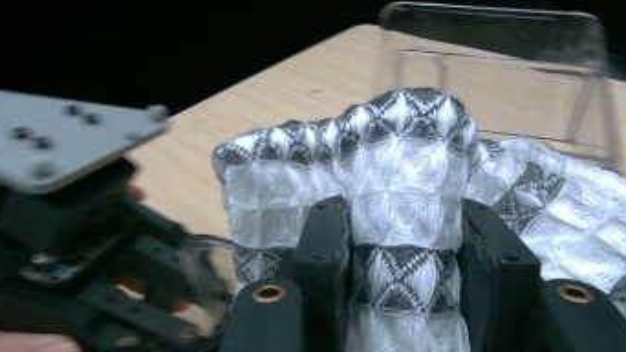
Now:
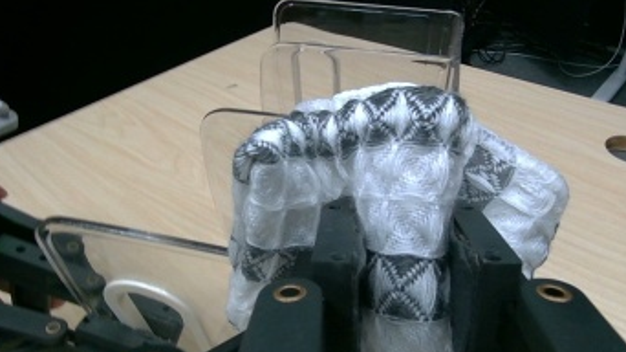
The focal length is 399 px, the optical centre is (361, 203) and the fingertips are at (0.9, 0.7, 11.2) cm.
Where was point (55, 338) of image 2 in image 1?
[190, 343]
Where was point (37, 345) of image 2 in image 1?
[174, 348]
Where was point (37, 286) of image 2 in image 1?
[168, 288]
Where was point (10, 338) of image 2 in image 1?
[150, 339]
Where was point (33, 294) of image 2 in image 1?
[164, 295]
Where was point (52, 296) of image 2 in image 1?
[181, 298]
